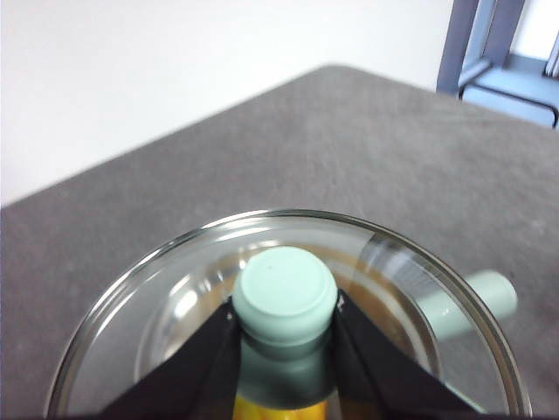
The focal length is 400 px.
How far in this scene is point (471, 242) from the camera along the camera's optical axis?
467mm

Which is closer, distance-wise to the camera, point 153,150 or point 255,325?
point 255,325

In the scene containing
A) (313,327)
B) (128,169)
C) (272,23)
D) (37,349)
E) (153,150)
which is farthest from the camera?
(272,23)

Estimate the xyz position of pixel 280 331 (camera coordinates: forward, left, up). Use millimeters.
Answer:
(95, 1, -29)

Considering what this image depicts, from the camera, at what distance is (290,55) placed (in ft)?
2.609

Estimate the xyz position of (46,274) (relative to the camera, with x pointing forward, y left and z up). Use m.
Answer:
(0.437, 0.262, -0.070)

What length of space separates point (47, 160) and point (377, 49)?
0.802 meters

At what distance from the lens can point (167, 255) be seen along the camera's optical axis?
175 millimetres

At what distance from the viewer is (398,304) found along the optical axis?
0.533 feet

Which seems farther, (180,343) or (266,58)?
(266,58)

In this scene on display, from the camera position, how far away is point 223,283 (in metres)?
0.173

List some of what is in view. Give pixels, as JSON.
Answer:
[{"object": "glass lid", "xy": [175, 306]}]

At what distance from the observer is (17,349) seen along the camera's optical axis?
0.367 metres

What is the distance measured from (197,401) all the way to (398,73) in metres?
1.205

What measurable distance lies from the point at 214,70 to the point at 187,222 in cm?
31.0

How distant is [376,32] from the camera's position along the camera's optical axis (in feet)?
3.188

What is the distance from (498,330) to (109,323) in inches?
5.83

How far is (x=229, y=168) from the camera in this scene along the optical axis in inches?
23.21
